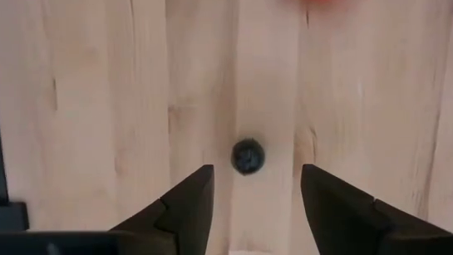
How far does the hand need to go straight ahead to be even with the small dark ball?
Around 6.6 cm.
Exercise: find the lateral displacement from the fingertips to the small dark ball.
Left: 0.3 cm.
